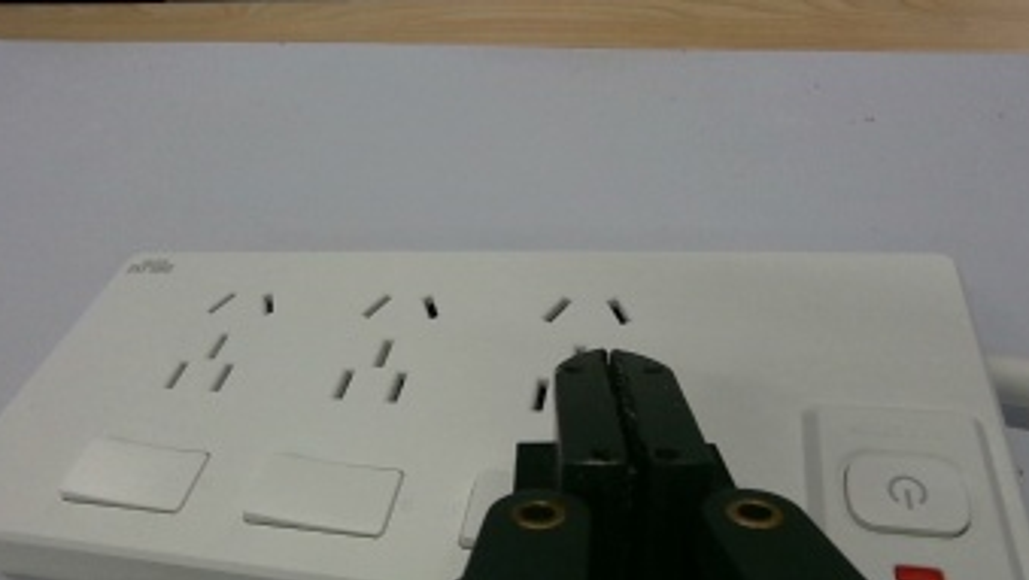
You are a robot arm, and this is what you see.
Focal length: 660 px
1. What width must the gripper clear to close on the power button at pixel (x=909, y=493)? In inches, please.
Probably around 0.7in.
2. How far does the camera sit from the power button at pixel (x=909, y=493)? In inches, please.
Estimated at 4.1in.
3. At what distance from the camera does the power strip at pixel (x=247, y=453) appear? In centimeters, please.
13.4cm, roughly.
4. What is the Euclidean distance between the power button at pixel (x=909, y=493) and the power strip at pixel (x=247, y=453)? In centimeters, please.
12.3cm or so.
